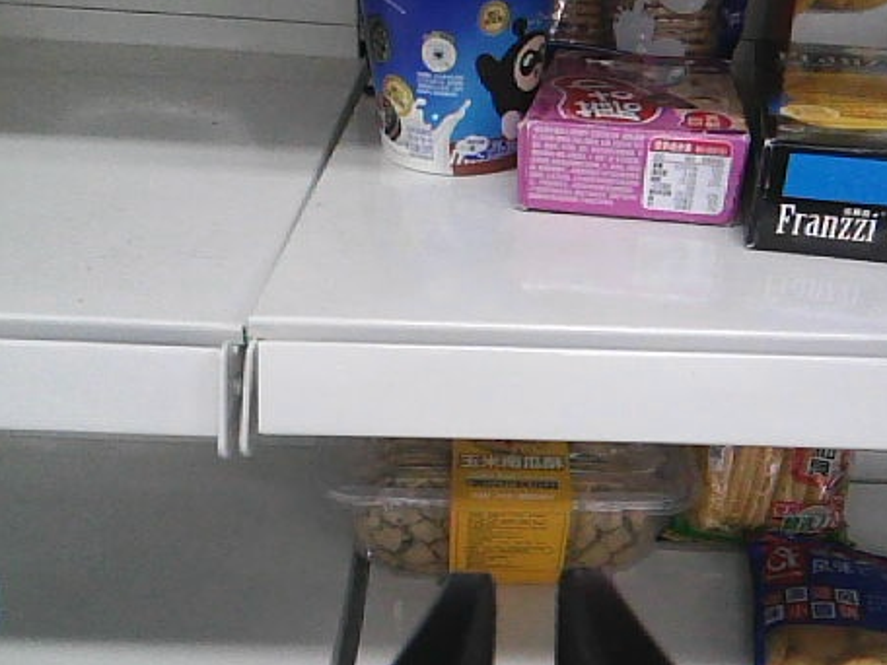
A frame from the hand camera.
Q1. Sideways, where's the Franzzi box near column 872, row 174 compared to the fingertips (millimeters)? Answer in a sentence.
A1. The lateral offset of the Franzzi box near column 872, row 174 from the gripper fingertips is 121 millimeters to the right.

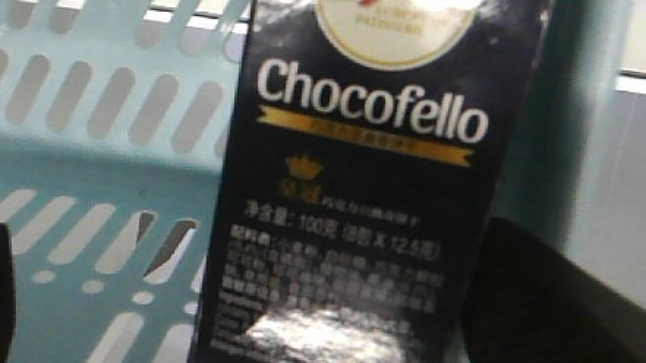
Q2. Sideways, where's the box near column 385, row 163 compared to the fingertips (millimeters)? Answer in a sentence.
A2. The lateral offset of the box near column 385, row 163 from the gripper fingertips is 21 millimeters to the right.

